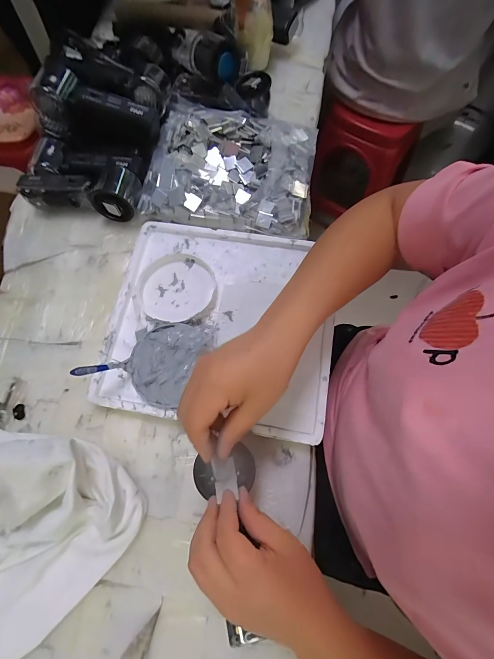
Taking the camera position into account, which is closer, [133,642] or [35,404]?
[133,642]

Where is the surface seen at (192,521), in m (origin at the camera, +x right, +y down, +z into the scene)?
(-0.057, 0.202, 0.326)

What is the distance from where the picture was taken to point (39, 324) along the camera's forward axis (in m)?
0.420

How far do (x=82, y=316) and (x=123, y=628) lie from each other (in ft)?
1.123

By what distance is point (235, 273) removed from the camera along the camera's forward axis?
414 mm

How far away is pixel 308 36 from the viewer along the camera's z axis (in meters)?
0.536

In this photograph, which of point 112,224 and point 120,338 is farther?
point 112,224

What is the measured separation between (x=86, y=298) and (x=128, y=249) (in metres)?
0.091

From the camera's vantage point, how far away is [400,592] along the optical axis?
245 mm

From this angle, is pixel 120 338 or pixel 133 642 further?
pixel 120 338

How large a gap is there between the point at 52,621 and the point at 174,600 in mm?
115

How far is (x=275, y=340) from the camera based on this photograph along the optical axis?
0.264 metres

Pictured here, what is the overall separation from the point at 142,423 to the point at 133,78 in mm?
470

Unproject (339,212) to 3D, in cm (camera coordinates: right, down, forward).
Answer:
(33.8, -42.8, 113.4)

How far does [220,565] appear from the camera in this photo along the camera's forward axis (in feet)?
0.764

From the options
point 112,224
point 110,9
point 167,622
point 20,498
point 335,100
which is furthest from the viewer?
point 335,100

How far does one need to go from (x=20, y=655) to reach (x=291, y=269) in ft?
1.567

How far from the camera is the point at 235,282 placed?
408mm

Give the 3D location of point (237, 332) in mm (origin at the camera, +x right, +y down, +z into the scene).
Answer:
(-12, 4, 385)

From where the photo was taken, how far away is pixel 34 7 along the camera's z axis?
56.4cm

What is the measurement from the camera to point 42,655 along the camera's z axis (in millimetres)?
285

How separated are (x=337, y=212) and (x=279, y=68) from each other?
0.676 meters

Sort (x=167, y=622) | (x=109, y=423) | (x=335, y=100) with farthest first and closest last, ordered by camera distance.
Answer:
(x=335, y=100) > (x=109, y=423) > (x=167, y=622)
